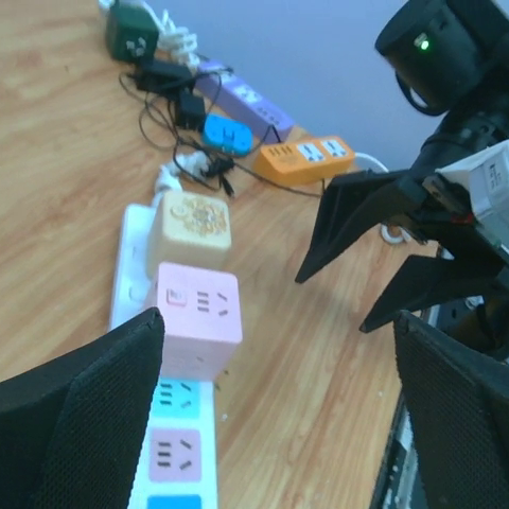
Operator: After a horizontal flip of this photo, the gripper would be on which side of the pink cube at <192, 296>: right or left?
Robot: left
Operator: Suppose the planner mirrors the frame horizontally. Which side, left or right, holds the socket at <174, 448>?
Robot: right
